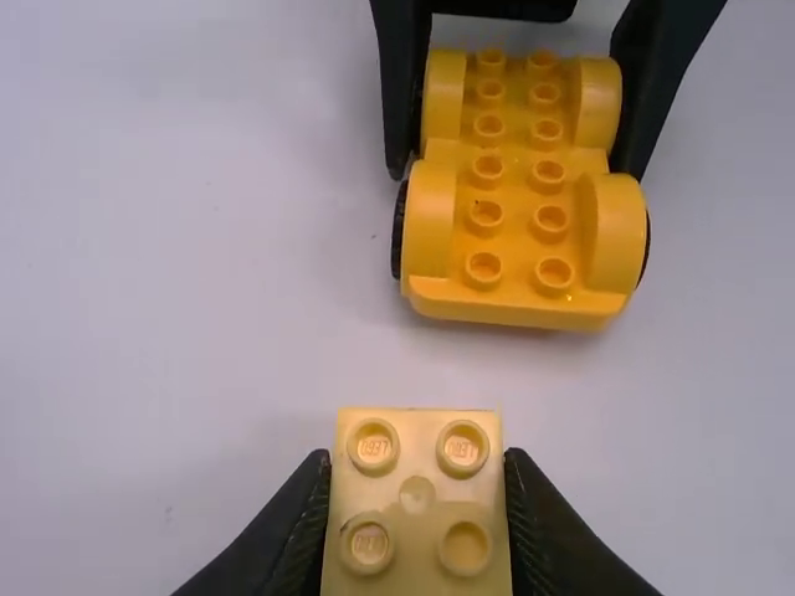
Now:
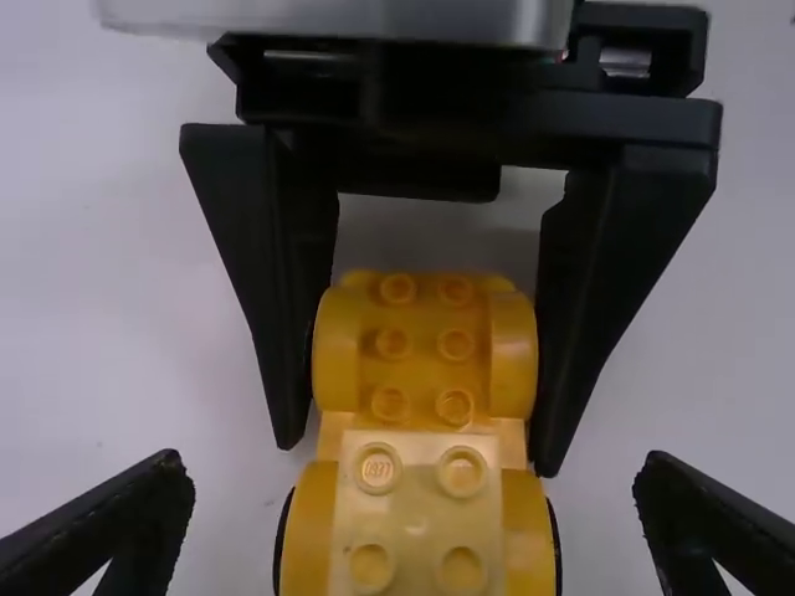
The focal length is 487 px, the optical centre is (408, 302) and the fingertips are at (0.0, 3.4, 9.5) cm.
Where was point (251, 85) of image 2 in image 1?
out of view
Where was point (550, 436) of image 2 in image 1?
[632, 149]
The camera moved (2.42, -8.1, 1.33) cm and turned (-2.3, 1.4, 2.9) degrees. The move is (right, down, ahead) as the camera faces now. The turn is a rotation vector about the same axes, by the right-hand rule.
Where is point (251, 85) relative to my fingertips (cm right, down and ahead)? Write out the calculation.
Match in image 1: out of view, so can't triangulate
Depth ≈ 9.6 cm
Right of the camera = (x − centre x) × depth / focal length = (251 − 408) × 9.6 / 487 = -3.1 cm
Down from the camera = (y − centre y) × depth / focal length = (85 − 302) × 9.6 / 487 = -4.3 cm
Offset = (right, down, depth) − fingertips = (-3.1, -4.3, 9.6) − (0.0, 3.4, 9.5) = (-3.1, -7.7, 0.1) cm
Would closing now pinch that exact spot? no
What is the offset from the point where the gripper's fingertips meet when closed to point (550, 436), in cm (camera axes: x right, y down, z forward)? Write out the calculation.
Match in image 1: (632, 149)
Lens distortion: small
Corrected for the turn = (632, 149) rotated by (2.3, -1.4, -2.9) degrees = (612, 118)
Shift in y = 118 − 436 = -318 px
Pixels from centre = 118 − 302 = -184 px
Depth = (focal length × move down − pixels from centre × move ahead) / shift = (487 × (-8.1) − (-184) × 1.33) / (-318) = (-3944.7 − (-244.72)) / (-318) = -3699.98 / (-318) = 11.6 cm
Right of the camera = (x − centre x) × depth / focal length = (550 − 408) × 11.6 / 487 = 3.4 cm
Down from the camera = (y − centre y) × depth / focal length = (436 − 302) × 11.6 / 487 = 3.2 cm
Offset = (right, down, depth) − fingertips = (3.4, 3.2, 11.6) − (0.0, 3.4, 9.5) = (3.4, -0.2, 2.1) cm
Would closing now pinch that exact spot? no
